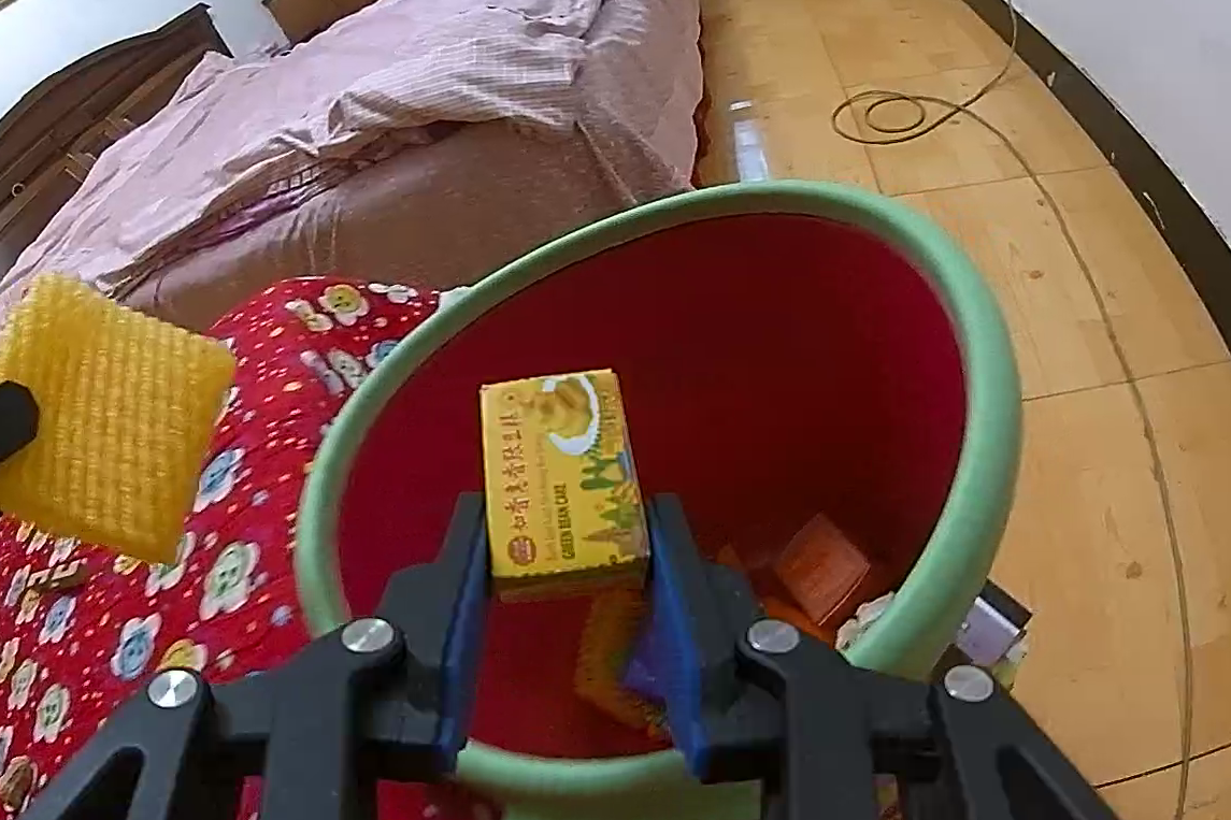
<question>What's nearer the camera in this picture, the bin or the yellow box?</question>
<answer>The yellow box.</answer>
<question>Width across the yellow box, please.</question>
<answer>Roughly 2.6 centimetres.</answer>
